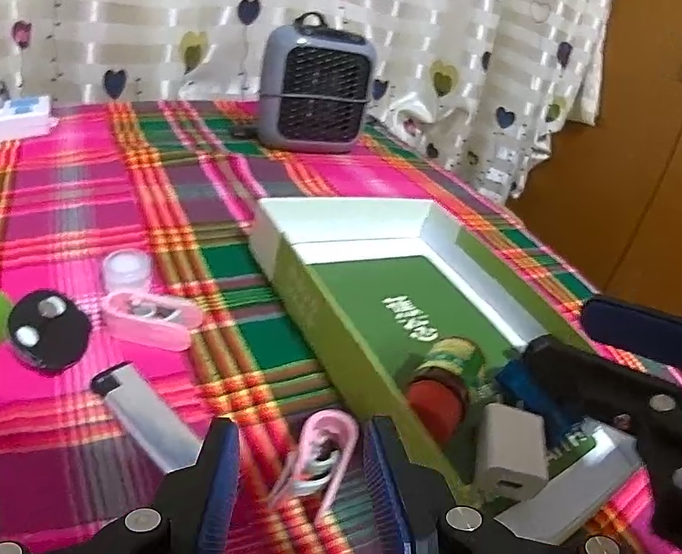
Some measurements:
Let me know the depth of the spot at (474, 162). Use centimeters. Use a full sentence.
The camera is separated from the spot at (474, 162) by 105.7 centimeters.
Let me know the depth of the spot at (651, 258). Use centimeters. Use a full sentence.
The camera is separated from the spot at (651, 258) by 87.1 centimeters.
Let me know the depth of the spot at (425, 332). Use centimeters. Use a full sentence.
The camera is separated from the spot at (425, 332) by 27.4 centimeters.
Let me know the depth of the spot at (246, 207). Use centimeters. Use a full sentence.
The camera is separated from the spot at (246, 207) by 35.1 centimeters.
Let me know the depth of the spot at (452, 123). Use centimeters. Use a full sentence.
The camera is separated from the spot at (452, 123) by 92.7 centimeters.
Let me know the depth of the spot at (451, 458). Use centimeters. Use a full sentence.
The camera is separated from the spot at (451, 458) by 20.3 centimeters.
